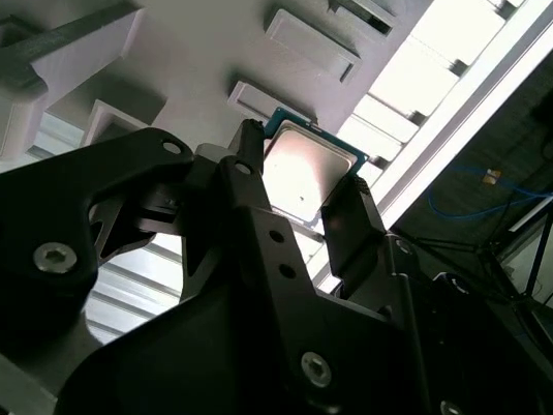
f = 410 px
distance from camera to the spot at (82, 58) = 7.1 in
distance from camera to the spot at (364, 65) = 9.9 in
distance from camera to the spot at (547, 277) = 52.0 in
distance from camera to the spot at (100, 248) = 3.7 in
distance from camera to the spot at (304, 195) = 5.9 in
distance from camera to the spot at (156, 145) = 4.2 in
